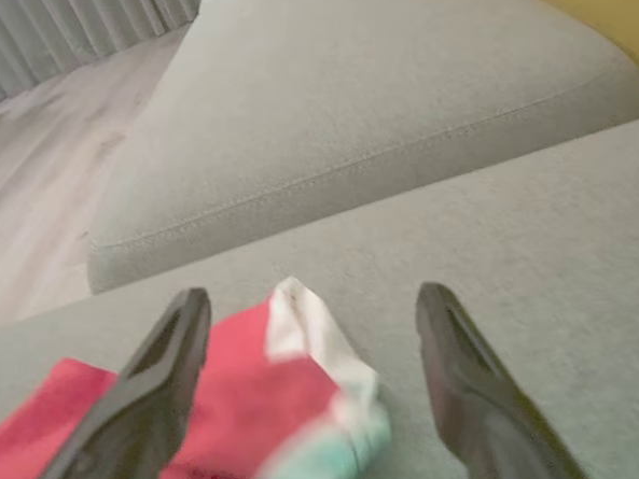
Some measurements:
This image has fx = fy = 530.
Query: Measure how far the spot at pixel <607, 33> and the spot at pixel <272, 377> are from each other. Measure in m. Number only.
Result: 0.530
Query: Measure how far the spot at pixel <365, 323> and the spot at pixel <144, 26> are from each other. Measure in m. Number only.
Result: 3.595
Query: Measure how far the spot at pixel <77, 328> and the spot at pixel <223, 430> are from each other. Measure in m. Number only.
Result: 0.195
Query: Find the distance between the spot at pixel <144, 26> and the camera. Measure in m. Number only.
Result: 3.357
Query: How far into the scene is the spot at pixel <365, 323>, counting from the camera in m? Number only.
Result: 0.227
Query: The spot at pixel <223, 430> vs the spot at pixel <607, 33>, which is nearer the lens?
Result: spot at pixel <223, 430>
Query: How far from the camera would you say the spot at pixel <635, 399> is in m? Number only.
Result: 0.163
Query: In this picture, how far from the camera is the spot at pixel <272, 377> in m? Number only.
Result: 0.172
